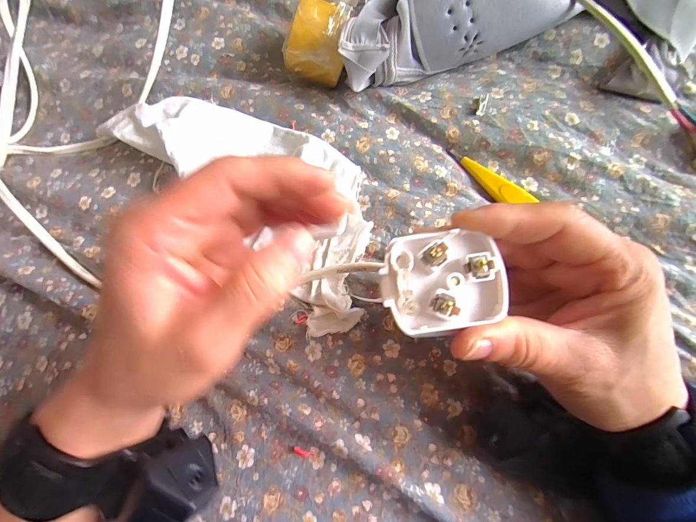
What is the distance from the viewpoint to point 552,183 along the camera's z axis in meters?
0.257

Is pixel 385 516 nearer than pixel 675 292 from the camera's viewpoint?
Yes

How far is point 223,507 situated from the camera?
0.653ft

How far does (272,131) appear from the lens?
0.286m

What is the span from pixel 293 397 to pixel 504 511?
13.8cm

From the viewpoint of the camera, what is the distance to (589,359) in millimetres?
137

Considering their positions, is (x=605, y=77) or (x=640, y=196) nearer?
(x=640, y=196)

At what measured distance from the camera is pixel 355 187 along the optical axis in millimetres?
263

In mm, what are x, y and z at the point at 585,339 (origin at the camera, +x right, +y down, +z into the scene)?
(100, 33, 140)

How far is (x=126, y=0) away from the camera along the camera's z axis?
33.4 centimetres

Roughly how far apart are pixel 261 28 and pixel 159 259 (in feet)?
1.000

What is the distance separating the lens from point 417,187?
0.868 feet

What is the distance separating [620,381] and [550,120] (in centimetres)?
21.1

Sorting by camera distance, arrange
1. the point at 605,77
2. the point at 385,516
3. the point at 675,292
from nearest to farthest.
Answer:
the point at 385,516 → the point at 675,292 → the point at 605,77

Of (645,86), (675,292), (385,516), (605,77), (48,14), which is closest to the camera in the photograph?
(385,516)

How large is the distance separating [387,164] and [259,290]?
0.596 ft

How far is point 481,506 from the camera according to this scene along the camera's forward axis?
0.627 ft

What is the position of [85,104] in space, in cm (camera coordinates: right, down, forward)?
(-24.9, -14.8, 31.3)

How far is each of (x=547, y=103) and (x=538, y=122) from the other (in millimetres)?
22

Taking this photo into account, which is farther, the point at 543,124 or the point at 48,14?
the point at 48,14

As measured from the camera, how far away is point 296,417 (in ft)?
0.650

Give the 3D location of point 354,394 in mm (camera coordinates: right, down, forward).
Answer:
(4, 84, 208)

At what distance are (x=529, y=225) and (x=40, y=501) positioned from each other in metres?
0.245
